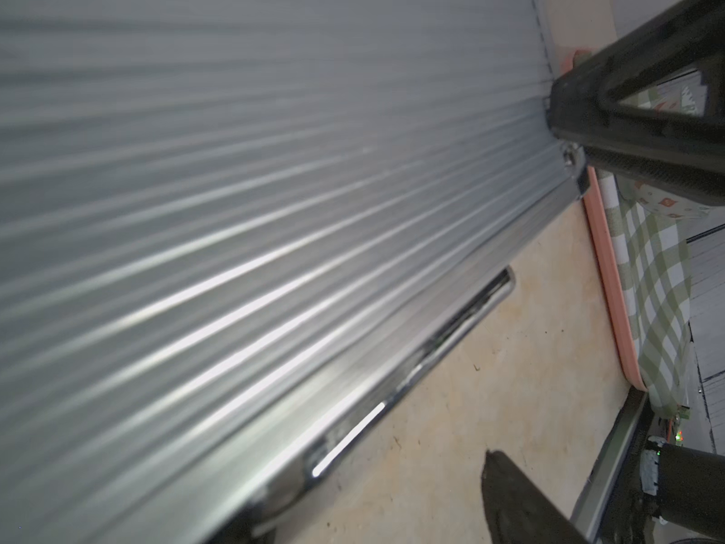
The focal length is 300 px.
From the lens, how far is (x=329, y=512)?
0.107 meters

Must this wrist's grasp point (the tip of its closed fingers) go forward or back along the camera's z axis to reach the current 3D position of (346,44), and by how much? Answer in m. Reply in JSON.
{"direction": "back", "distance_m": 0.026}

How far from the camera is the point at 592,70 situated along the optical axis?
8.5 cm

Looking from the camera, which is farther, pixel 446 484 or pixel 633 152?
pixel 446 484

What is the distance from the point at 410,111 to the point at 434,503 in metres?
0.150

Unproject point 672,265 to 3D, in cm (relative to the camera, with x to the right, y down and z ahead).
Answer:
(39.5, -0.8, 37.7)

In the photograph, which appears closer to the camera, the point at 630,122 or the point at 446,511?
the point at 630,122

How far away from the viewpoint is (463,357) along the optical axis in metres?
0.157

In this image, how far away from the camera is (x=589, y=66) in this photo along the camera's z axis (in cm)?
8.5

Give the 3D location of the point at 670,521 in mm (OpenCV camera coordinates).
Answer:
(274, 207, 254)

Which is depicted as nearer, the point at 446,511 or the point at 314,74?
the point at 314,74

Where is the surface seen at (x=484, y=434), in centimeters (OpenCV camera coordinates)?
(6.6, 8.3, 16.1)

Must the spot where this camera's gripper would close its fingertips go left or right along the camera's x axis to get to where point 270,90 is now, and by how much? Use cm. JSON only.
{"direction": "left", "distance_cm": 2.0}

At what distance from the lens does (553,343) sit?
0.215 m

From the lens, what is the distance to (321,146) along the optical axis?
0.207ft

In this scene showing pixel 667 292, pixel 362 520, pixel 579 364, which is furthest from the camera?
pixel 667 292

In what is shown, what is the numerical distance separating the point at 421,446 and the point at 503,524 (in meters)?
0.064

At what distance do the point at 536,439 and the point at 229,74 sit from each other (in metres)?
0.234

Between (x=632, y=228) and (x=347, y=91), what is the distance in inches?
15.73

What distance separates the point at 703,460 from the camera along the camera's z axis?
0.241 meters

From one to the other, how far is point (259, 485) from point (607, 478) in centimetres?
30.3

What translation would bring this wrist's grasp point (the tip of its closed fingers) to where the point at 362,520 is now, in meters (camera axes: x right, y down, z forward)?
(-0.003, 0.036, 0.020)

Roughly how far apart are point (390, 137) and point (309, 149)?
19mm

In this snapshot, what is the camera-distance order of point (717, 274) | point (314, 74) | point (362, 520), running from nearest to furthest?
point (314, 74)
point (362, 520)
point (717, 274)

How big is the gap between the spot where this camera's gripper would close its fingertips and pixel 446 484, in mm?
72

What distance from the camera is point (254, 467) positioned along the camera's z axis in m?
0.062

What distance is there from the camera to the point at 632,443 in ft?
0.852
